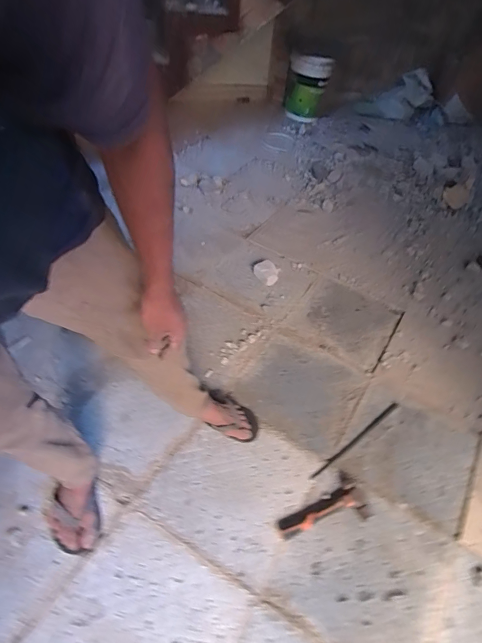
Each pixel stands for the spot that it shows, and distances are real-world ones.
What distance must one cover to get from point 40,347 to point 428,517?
1299 millimetres

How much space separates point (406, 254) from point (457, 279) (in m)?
0.260

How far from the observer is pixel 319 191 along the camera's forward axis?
6.662 feet

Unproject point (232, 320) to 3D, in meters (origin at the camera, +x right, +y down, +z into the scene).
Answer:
(-0.023, 0.011, 1.366)

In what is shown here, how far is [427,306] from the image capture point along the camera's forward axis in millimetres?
1445

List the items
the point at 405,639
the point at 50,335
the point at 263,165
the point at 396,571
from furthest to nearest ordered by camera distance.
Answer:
the point at 263,165 > the point at 50,335 > the point at 396,571 > the point at 405,639

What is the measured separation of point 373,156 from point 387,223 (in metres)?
0.642

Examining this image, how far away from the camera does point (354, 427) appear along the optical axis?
1078mm

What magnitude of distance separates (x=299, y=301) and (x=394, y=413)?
22.58 inches

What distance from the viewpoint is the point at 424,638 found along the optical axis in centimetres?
70.4

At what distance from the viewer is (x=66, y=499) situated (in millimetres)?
853

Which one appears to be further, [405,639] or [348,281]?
[348,281]

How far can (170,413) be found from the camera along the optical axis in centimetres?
107.3

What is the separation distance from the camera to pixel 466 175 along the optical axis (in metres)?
2.105

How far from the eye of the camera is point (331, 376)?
1211mm

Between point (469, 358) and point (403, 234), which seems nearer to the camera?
point (469, 358)

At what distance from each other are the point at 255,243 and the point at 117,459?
1.128 m

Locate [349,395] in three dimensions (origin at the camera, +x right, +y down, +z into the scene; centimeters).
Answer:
(37.0, 25.7, 116.0)

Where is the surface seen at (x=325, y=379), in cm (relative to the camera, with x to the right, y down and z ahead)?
(29.7, 20.8, 120.1)

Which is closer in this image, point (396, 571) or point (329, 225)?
point (396, 571)

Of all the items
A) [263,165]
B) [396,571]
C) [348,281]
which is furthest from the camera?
[263,165]

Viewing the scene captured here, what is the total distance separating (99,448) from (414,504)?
89.6cm

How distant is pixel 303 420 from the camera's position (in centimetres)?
109.1
